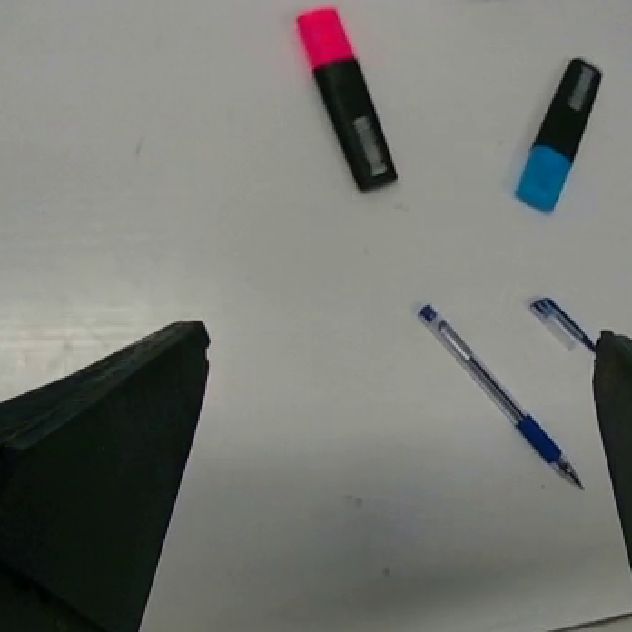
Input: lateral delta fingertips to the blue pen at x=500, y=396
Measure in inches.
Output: From here, 1.9 in right.
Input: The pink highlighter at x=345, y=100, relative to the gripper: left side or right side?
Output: My answer: left.
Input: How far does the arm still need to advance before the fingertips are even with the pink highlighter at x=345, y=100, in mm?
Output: 235 mm from the fingertips.
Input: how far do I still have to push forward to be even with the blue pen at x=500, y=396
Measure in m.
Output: Still 0.115 m.
